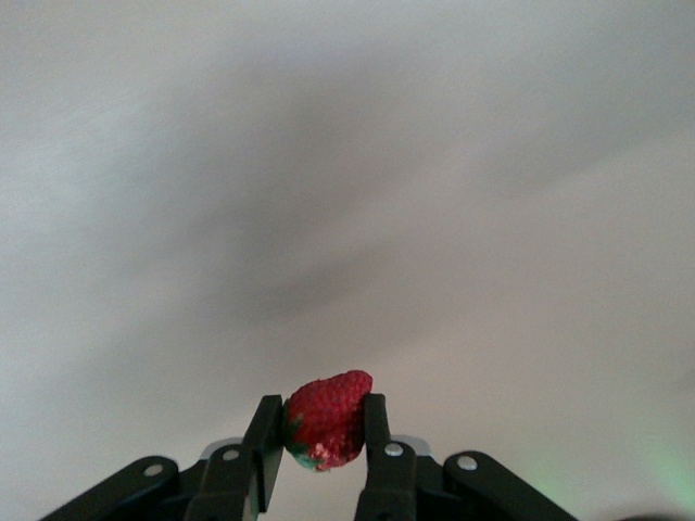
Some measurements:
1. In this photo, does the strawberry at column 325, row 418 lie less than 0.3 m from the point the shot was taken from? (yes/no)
yes
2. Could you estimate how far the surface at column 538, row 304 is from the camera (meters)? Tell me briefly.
It's 0.324 m away.
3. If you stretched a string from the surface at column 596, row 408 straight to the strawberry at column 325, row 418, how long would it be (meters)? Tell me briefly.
It's about 0.346 m.
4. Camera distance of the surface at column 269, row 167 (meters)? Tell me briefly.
The surface at column 269, row 167 sits about 0.270 m away.
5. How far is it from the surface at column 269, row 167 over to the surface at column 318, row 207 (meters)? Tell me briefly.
Just about 0.041 m.
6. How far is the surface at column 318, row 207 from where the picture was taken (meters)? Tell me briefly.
I'd estimate 0.284 m.
